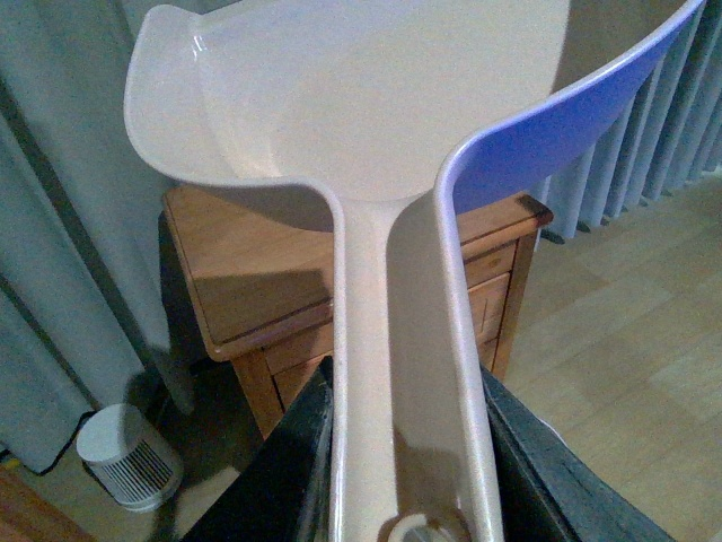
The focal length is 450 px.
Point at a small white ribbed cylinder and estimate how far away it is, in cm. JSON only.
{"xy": [131, 454], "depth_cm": 74.9}
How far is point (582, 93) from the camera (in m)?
0.092
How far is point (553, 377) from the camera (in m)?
0.982
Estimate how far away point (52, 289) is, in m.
0.706
